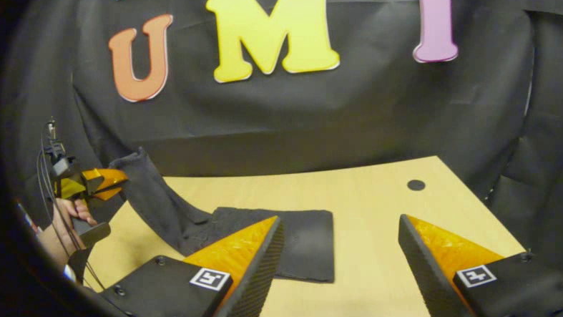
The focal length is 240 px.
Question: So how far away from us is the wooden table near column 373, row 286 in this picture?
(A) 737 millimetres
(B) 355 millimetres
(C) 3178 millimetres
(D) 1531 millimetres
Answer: B

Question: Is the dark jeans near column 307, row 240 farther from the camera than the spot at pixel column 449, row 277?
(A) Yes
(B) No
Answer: A

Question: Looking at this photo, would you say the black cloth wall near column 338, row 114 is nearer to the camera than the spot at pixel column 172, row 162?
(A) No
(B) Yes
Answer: B

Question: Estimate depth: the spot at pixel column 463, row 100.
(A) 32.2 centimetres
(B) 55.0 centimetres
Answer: B

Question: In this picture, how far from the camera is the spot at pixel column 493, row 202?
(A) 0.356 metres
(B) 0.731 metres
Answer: B

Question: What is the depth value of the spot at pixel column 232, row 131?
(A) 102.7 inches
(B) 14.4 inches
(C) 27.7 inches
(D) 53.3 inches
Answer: C

